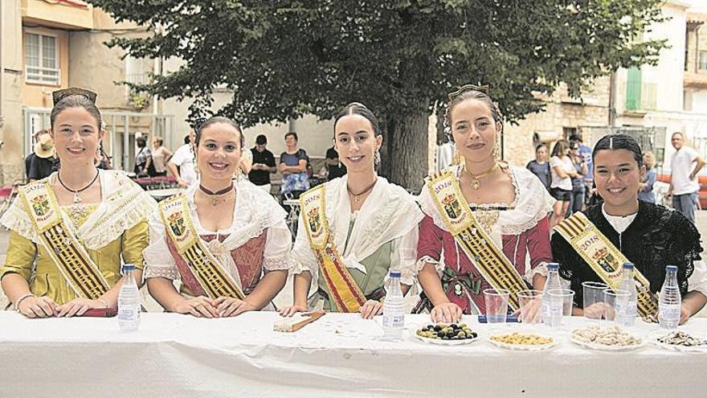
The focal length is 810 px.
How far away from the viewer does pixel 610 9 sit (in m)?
11.7

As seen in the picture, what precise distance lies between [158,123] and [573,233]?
17868 millimetres

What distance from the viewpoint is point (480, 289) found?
3279mm

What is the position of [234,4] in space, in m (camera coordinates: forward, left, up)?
(9.80, 1.44, 2.35)

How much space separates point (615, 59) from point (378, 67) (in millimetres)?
3604

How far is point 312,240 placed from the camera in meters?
3.34

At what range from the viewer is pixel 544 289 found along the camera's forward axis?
116 inches

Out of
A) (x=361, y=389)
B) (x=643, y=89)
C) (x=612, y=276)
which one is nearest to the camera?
(x=361, y=389)

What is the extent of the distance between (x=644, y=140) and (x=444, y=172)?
16.5 m

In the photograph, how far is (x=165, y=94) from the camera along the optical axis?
12188 millimetres

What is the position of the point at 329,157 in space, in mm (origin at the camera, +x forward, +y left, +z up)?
(12461, 364, 629)

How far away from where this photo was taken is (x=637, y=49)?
1202 cm

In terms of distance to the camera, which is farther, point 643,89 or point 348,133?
point 643,89

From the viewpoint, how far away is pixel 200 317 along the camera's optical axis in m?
2.99

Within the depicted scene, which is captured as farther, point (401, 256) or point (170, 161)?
point (170, 161)

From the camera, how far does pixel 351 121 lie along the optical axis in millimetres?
3295

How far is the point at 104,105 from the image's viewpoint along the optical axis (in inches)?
905

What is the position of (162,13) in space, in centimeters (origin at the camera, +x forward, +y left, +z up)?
(1100, 259, 252)

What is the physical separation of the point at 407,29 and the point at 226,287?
25.5 feet

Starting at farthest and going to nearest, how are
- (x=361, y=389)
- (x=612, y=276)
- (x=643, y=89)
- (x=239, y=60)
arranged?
1. (x=643, y=89)
2. (x=239, y=60)
3. (x=612, y=276)
4. (x=361, y=389)

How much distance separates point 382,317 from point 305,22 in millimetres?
8350

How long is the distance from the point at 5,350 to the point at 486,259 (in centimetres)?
177

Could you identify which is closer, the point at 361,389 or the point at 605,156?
the point at 361,389
